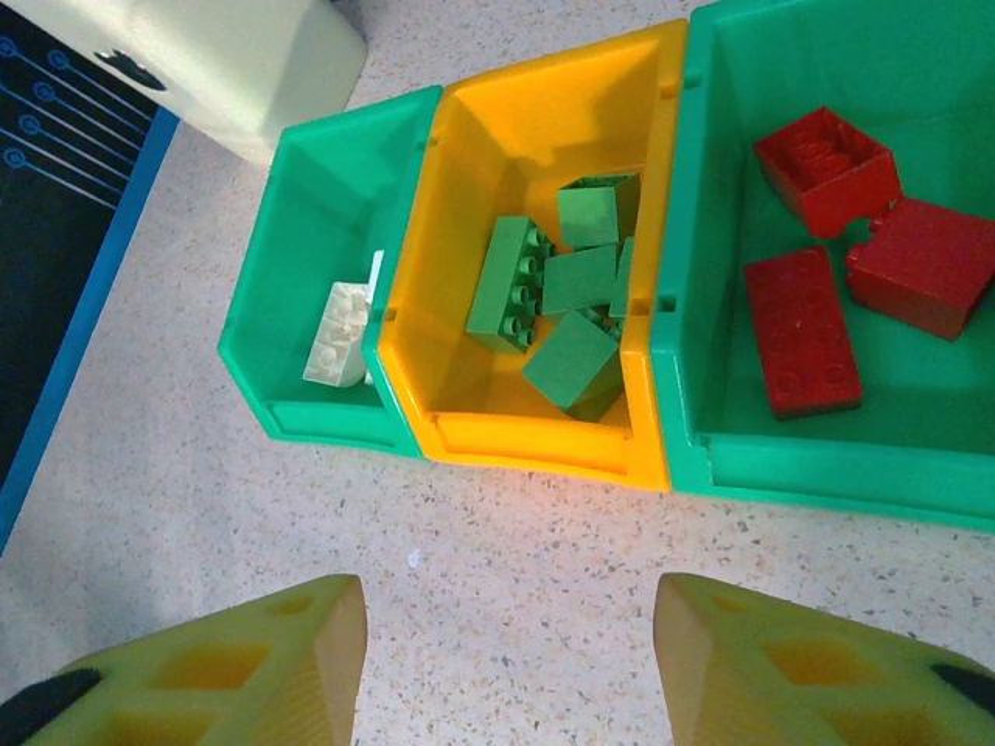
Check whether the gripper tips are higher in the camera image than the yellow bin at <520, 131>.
No.

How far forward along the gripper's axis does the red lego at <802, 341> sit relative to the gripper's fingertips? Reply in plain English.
The along-axis distance from the fingertips to the red lego at <802, 341> works out to 146 millimeters.

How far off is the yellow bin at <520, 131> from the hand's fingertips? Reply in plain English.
Distance from the fingertips to the yellow bin: 269 millimeters.

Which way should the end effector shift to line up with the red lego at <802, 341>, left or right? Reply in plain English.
Aligning the TCP with the red lego at <802, 341> requires a shift to the right.

